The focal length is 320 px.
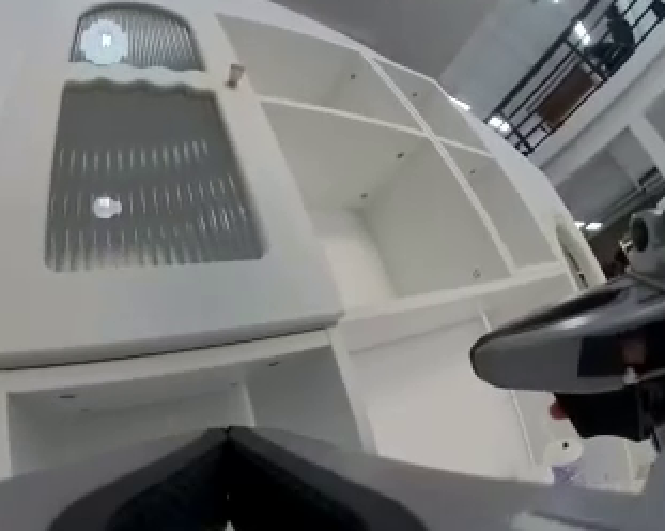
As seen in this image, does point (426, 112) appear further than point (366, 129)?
Yes

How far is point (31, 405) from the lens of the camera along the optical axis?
0.153 metres

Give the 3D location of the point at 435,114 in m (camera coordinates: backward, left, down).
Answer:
(-0.949, -0.321, -0.443)

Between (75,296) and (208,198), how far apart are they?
14.8 cm

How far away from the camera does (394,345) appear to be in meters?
0.659

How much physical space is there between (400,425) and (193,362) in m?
0.488

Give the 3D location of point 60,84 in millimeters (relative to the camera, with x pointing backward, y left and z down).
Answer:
(-240, 278, -207)

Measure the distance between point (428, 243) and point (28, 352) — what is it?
66.0 cm

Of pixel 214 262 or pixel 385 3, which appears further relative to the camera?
pixel 385 3

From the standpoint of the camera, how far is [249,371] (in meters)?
0.289

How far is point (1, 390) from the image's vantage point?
0.123 metres

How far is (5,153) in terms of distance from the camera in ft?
0.577

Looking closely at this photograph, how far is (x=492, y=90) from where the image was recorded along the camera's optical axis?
4471 millimetres

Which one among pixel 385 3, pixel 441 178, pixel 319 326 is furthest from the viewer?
pixel 385 3

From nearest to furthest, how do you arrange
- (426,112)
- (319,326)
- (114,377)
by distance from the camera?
1. (114,377)
2. (319,326)
3. (426,112)

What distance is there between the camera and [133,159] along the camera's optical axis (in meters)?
0.253

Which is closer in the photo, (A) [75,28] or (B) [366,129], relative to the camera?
(A) [75,28]

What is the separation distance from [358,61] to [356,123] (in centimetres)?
36.5

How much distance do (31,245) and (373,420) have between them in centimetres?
56.1

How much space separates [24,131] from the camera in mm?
195

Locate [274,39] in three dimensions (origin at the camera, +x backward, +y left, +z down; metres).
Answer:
(-0.634, 0.100, -0.505)

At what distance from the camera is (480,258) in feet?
1.927

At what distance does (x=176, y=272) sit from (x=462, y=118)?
92.4cm
